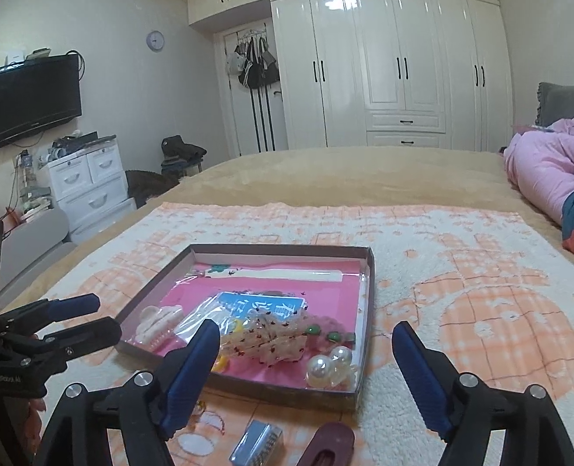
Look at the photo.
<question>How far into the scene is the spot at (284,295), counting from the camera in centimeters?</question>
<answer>34 centimeters</answer>
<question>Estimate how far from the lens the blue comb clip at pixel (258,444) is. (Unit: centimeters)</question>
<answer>14 centimeters</answer>
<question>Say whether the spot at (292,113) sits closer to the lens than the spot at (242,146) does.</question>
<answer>yes</answer>
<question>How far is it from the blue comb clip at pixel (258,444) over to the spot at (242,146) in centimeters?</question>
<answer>354 centimeters</answer>
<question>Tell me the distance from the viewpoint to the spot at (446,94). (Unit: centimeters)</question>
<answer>196 centimeters</answer>
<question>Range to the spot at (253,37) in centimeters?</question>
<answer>266 centimeters</answer>
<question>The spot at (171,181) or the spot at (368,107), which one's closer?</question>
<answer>the spot at (171,181)</answer>
